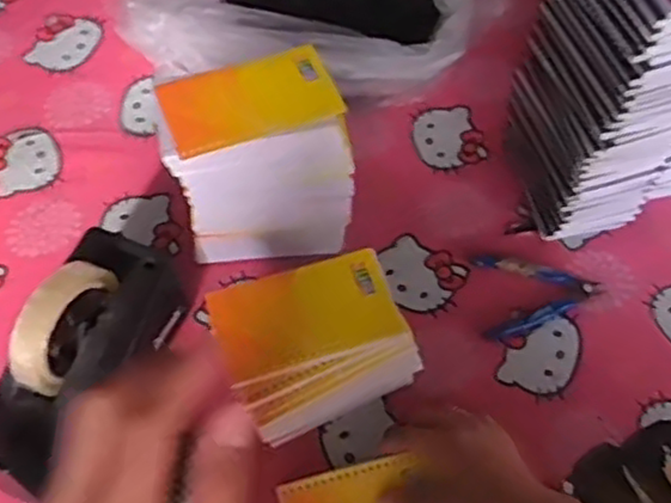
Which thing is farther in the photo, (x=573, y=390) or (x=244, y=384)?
(x=573, y=390)

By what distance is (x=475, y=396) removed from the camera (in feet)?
2.124

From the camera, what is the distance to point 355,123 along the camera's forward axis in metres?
0.817

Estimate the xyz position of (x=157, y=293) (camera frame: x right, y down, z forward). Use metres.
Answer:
(-0.140, 0.033, 0.620)

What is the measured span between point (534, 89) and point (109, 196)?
417 mm

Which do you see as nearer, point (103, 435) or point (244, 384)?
point (103, 435)

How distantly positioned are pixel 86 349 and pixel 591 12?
453mm

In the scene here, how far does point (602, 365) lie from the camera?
67.4 centimetres

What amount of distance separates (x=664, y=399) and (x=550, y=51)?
0.316 m

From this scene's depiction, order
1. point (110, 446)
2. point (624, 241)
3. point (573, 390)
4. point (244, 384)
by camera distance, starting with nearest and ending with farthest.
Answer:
point (110, 446) < point (244, 384) < point (573, 390) < point (624, 241)

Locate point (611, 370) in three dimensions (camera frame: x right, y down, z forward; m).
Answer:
(0.246, 0.106, 0.670)

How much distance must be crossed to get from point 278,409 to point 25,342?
0.610 feet

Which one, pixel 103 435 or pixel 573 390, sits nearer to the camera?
pixel 103 435

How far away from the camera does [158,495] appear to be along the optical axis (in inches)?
11.50

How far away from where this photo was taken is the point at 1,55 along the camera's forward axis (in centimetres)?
87.6

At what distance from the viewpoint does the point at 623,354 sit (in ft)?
2.224

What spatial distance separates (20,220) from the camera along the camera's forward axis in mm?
760

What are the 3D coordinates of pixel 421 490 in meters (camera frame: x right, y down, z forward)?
(0.068, 0.188, 0.597)

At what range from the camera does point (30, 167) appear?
793 mm

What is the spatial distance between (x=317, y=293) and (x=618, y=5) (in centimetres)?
29.7

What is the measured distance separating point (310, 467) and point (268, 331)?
13.5 centimetres

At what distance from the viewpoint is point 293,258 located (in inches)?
28.43

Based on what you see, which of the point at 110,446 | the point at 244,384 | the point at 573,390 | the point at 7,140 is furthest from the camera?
the point at 7,140
